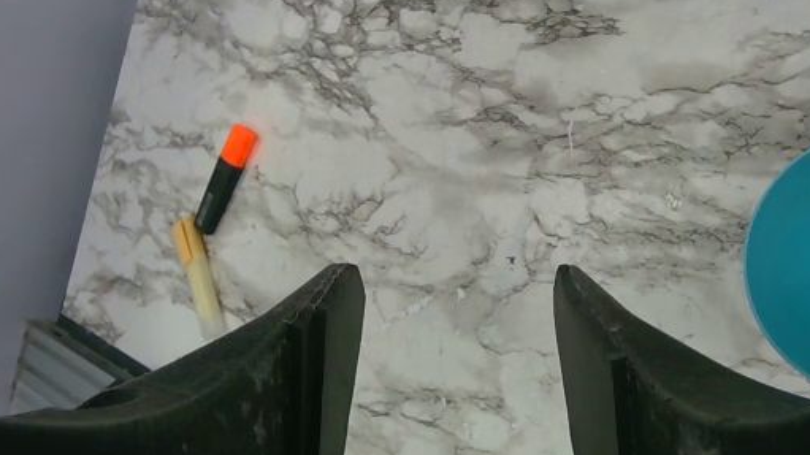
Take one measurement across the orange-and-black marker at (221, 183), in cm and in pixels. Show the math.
Physical size: about 10.9 cm
Endpoints: (199, 232), (248, 126)
Size in the image = sqrt((248 - 199)^2 + (232 - 126)^2) = 117 px
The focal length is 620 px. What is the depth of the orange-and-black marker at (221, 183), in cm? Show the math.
Depth = focal length * physical size / size in the image = 620 * 10.9 / 117 = 57.8 cm
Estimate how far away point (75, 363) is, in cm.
66.2
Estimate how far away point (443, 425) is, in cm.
44.3
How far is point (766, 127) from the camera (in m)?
0.362
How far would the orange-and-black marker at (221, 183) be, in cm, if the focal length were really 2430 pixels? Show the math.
Depth = focal length * physical size / size in the image = 2430 * 10.9 / 117 = 226.4 cm
